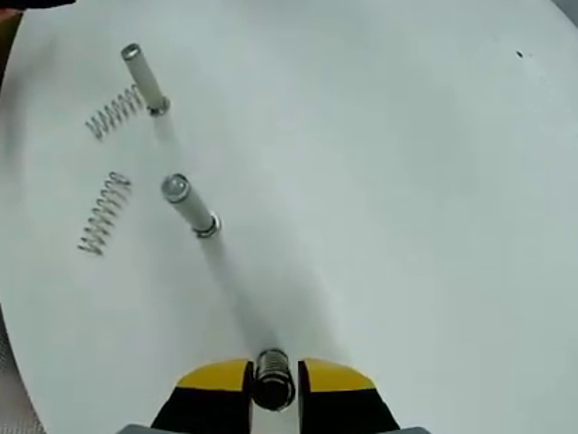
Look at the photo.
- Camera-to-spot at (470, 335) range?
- 6 inches
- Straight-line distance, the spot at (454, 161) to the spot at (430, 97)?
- 2 inches
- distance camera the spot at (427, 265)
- 6 inches
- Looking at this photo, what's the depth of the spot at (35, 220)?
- 6 inches
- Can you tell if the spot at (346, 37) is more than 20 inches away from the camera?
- no
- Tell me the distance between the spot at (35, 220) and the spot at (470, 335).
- 12 inches
